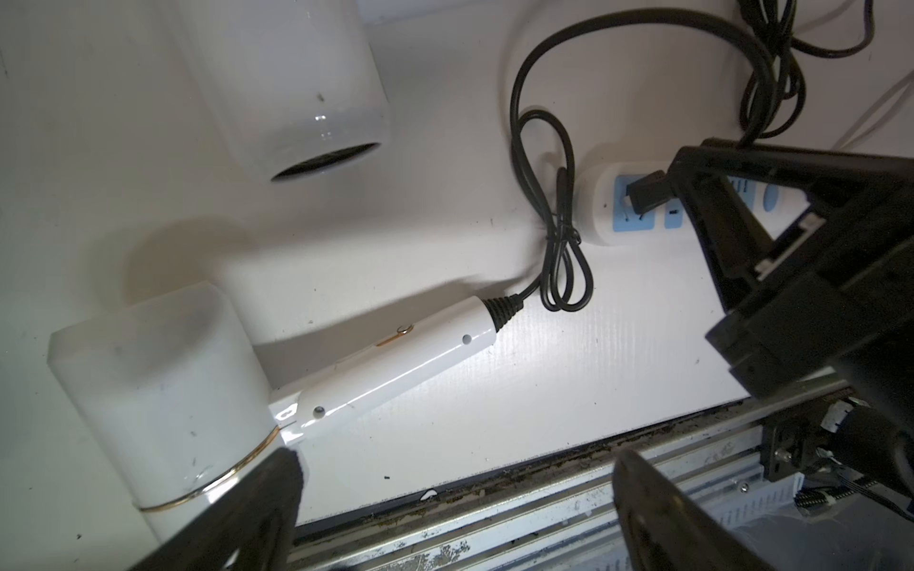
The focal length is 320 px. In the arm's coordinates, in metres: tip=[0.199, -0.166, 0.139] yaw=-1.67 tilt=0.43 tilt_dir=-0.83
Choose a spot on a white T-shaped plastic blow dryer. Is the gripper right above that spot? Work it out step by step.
White T-shaped plastic blow dryer: pixel (386, 366)
Going straight down, the gripper lands at: (407, 352)
Gap right in the image ≈ -0.011 m
Gap up in the image ≈ -0.006 m
Image right, in the arm's axes = (cos(yaw), sin(yaw)) = (cos(-1.67), sin(-1.67)) = (-0.099, -0.995)
Image up, in the arm's axes = (-sin(yaw), cos(yaw)) = (0.995, -0.099)
Move = gap right × image right + gap up × image up = -0.011 × (-0.099, -0.995) + (-0.006) × (0.995, -0.099) = (-0.005, 0.012) m
New position = tip + move = (0.199, -0.166) + (-0.005, 0.012) = (0.194, -0.154) m
Length of the move = √((-0.005)² + 0.012²) = 0.013 m
Lined up (within 0.02 m)? 0.013 < 0.02, so yes
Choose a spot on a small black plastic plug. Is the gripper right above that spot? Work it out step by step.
Small black plastic plug: pixel (646, 193)
Going straight down, the gripper lands at: (407, 352)
Gap right in the image ≈ 0.150 m
Gap up in the image ≈ 0.087 m
Image right, in the arm's axes = (cos(yaw), sin(yaw)) = (cos(-1.67), sin(-1.67)) = (-0.099, -0.995)
Image up, in the arm's axes = (-sin(yaw), cos(yaw)) = (0.995, -0.099)
Move = gap right × image right + gap up × image up = 0.150 × (-0.099, -0.995) + 0.087 × (0.995, -0.099) = (0.072, -0.158) m
New position = tip + move = (0.199, -0.166) + (0.072, -0.158) = (0.271, -0.324) m
Length of the move = √(0.072² + (-0.158)²) = 0.174 m
Lined up (within 0.02 m)? 0.174 ≥ 0.02, so no
